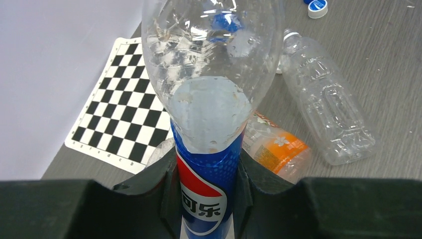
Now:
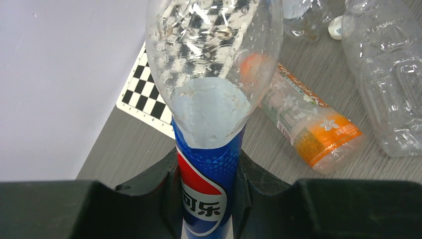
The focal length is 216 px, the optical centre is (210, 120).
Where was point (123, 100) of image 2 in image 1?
[73, 138]
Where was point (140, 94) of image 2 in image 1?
[94, 130]
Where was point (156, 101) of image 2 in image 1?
[112, 136]
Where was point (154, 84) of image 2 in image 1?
[110, 118]
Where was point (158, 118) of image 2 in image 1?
[115, 153]
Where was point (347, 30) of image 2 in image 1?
[285, 65]
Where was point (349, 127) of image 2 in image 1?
[297, 142]
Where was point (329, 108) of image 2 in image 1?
[279, 128]
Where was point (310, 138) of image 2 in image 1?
[267, 154]
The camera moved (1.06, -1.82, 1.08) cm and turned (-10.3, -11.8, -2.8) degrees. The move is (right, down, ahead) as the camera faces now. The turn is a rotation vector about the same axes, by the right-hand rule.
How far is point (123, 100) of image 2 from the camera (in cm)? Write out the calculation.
Match in image 1: (73, 138)
Lens distortion: small
Without the rotation = (73, 138) rotated by (10.3, 11.8, 2.8) degrees = (129, 94)
Parallax in x = 129 − 123 = 6 px, too small to triangulate
Depth ≈ 58.6 cm
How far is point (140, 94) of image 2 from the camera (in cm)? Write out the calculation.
Match in image 1: (94, 130)
Lens distortion: small
Without the rotation = (94, 130) rotated by (10.3, 11.8, 2.8) degrees = (146, 87)
Parallax in y = 87 − 94 = -7 px, too small to triangulate
Depth ≈ 54.4 cm
